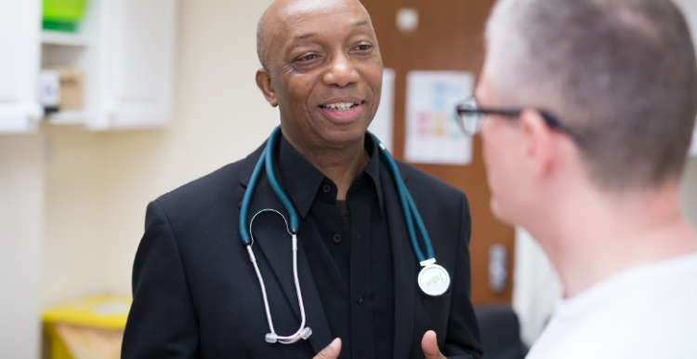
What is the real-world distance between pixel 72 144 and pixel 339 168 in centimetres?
209

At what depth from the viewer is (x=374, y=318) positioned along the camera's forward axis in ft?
4.33

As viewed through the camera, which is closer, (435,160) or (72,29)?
(72,29)

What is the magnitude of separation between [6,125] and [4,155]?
35 cm

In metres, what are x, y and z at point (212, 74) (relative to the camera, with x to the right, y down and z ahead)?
(-0.66, -0.50, 3.02)

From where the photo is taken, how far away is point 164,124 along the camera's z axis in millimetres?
3021

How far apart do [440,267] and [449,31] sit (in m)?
2.12

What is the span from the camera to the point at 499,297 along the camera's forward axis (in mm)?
3295

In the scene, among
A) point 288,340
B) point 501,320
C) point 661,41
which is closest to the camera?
point 661,41

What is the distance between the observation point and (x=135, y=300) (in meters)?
1.30

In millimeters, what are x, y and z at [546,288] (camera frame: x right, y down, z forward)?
(981, 540, 3096)

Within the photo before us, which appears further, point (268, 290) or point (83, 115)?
point (83, 115)

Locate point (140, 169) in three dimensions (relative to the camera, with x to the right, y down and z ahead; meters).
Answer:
(-1.06, -0.05, 3.19)

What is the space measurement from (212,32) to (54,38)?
2.46 ft

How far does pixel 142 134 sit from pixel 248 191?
2016 mm

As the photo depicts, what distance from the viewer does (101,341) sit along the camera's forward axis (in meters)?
2.70

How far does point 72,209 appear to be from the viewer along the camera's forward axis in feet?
10.1

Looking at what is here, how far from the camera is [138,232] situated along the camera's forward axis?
10.5ft

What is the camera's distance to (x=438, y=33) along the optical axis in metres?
3.22

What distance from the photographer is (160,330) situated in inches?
49.5

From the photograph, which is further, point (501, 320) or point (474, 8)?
point (474, 8)

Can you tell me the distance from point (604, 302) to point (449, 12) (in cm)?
271

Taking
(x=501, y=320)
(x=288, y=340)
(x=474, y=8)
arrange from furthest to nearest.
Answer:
1. (x=474, y=8)
2. (x=501, y=320)
3. (x=288, y=340)
